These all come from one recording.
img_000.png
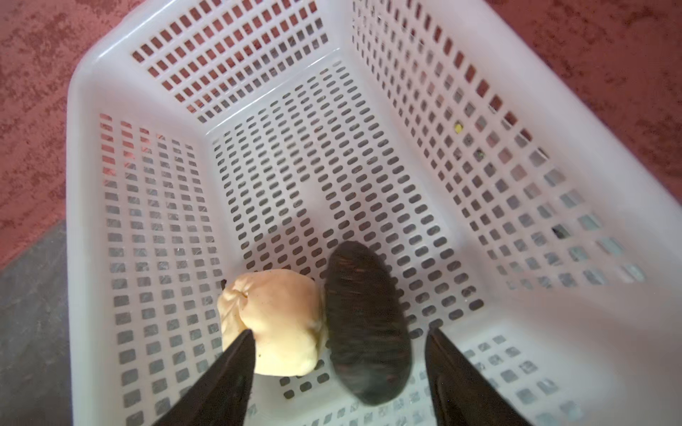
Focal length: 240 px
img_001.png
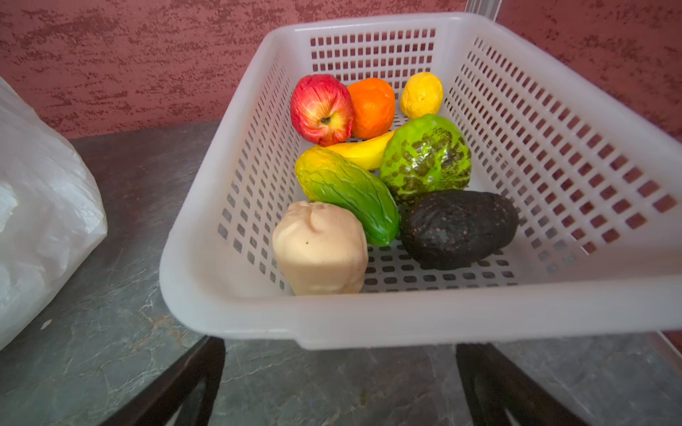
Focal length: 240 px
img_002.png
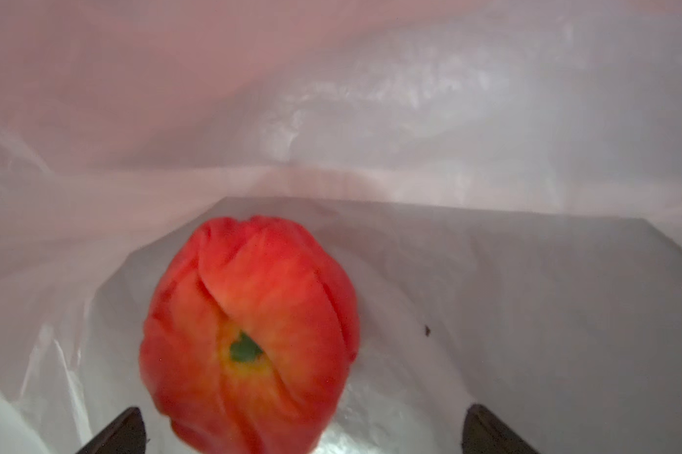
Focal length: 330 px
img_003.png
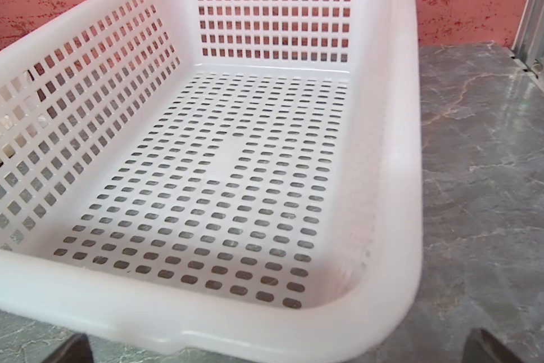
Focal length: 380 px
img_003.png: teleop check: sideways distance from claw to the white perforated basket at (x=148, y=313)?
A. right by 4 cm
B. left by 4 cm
B
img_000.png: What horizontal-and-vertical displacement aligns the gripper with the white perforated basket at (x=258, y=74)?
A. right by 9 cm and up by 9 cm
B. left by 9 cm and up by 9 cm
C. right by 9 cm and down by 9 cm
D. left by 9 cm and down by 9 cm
B
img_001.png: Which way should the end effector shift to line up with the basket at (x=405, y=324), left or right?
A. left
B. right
B
